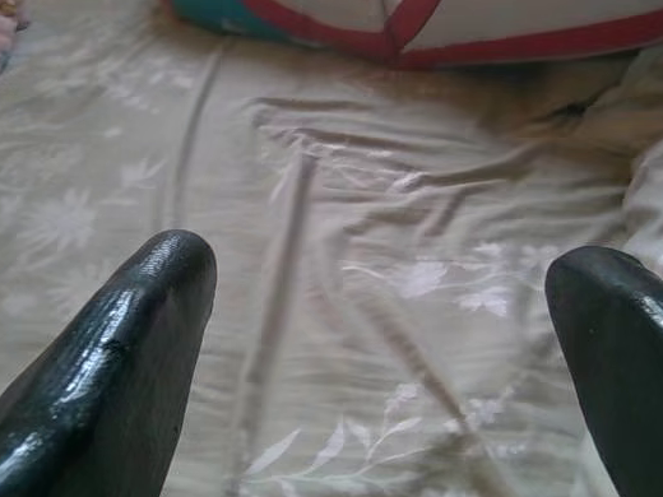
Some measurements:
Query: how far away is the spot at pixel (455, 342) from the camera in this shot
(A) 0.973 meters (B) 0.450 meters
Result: (B) 0.450 meters
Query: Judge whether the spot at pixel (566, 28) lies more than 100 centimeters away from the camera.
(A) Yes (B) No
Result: (B) No
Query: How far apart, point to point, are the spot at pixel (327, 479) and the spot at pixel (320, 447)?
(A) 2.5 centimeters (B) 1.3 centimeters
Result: (A) 2.5 centimeters
